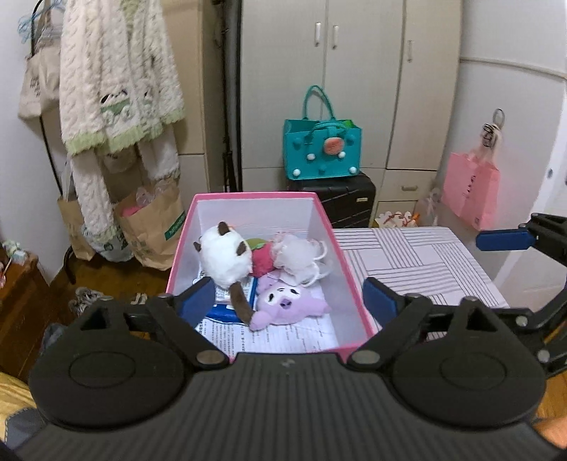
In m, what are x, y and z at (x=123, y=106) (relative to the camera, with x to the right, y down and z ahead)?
(-0.515, -0.357, 0.666)

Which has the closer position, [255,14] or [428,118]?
[255,14]

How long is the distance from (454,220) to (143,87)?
145.9cm

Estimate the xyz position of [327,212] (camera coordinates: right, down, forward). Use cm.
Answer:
(16.5, -2.6, 103.8)

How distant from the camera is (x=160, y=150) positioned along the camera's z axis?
1.052 meters

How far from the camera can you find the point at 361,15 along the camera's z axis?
80.5 cm

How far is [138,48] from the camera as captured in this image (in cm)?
67.5

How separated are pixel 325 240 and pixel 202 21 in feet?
3.566

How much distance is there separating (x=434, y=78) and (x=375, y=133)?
42.4 centimetres

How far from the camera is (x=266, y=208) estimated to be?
17.55 inches

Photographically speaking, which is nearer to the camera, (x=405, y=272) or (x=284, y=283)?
(x=284, y=283)

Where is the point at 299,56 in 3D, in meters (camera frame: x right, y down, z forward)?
(0.054, -0.636, 0.898)

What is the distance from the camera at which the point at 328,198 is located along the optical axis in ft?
3.293

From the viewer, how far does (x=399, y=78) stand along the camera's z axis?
97.2 centimetres

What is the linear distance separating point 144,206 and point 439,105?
1437mm

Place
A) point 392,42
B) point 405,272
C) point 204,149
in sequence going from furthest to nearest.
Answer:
point 204,149 > point 392,42 > point 405,272

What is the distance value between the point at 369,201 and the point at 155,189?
2.988 ft

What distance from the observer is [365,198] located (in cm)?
103.6

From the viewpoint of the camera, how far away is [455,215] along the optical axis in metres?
1.092

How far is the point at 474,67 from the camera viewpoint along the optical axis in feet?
2.814

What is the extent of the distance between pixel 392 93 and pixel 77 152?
1.203 metres

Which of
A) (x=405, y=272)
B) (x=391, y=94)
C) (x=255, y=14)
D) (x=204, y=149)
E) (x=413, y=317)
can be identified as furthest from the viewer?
(x=204, y=149)

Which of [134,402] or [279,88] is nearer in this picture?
[134,402]
